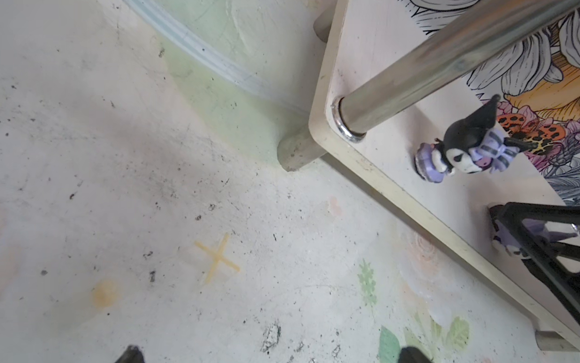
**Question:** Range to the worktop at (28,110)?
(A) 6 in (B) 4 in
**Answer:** A

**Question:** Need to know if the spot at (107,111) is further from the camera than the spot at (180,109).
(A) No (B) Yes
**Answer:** A

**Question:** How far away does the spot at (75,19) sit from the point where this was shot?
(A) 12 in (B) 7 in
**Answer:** B

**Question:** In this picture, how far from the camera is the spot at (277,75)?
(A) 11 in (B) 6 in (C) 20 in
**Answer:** A

